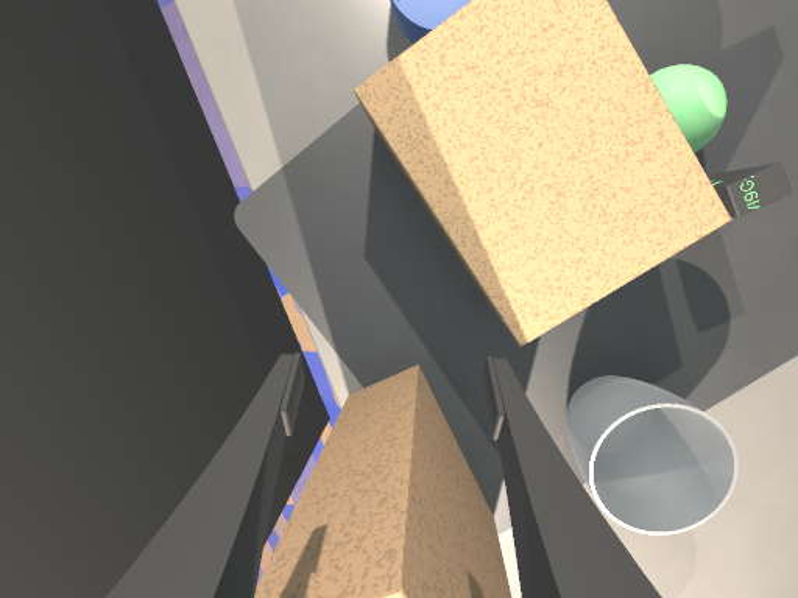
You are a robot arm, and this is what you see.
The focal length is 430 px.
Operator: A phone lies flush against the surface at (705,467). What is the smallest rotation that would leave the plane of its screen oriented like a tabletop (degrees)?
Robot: 86
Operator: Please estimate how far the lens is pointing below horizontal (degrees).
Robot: 80
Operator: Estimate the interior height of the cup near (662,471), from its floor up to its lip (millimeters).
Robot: 75
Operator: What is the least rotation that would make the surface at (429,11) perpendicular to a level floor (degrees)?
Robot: 90
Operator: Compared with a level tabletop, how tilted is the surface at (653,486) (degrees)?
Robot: 83
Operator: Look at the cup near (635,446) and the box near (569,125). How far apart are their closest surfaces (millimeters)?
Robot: 72
